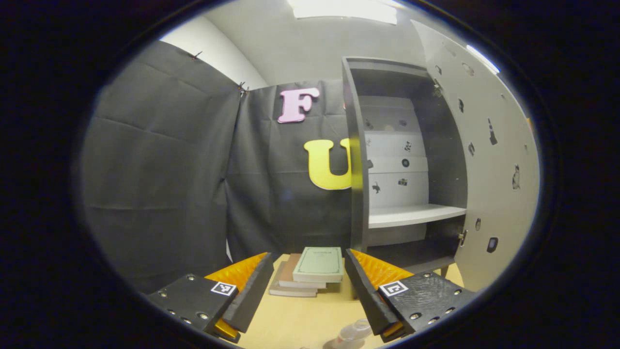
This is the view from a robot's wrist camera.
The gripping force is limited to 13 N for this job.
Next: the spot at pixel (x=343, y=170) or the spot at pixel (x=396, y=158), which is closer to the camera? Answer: spot at pixel (x=396, y=158)
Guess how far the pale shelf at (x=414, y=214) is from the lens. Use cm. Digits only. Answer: 39.9
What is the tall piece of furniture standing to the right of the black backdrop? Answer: An open cabinet
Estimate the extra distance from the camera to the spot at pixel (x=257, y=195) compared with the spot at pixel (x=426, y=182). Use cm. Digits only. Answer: 29.7
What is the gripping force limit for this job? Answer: 13 N
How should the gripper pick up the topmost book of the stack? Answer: Grip it firmly by opposite edges and lift it level, so the books beneath stay in place.
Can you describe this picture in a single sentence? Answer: A wide-angle view between two gripper fingers shows a few stacked books on a light tabletop, an open dark cabinet on the right, and large decorative letters on a black cloth backdrop.
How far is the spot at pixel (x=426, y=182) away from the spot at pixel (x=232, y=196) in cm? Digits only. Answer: 111.4
